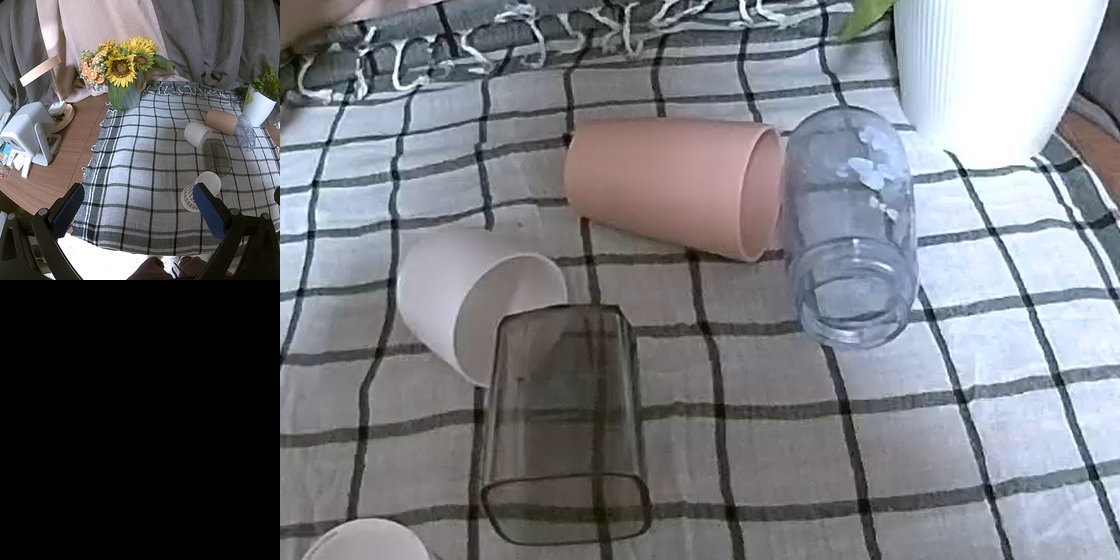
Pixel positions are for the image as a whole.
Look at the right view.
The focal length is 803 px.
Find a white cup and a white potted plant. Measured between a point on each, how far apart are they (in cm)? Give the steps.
White cup: pixel (478, 296), depth ≈ 35.5 cm
White potted plant: pixel (998, 29), depth ≈ 37.1 cm
Gap across the image ≈ 31.8 cm
Depth gap = 37.1 - 35.5 = 1.6 cm
Straight-line distance = √(gap across the image² + depth gap²) = √(31.8² + 1.6²) = 31.8 cm
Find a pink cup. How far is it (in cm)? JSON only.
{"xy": [680, 188], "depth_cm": 39.4}
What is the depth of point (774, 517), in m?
0.341
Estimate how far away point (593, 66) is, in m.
0.558
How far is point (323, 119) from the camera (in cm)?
57.5
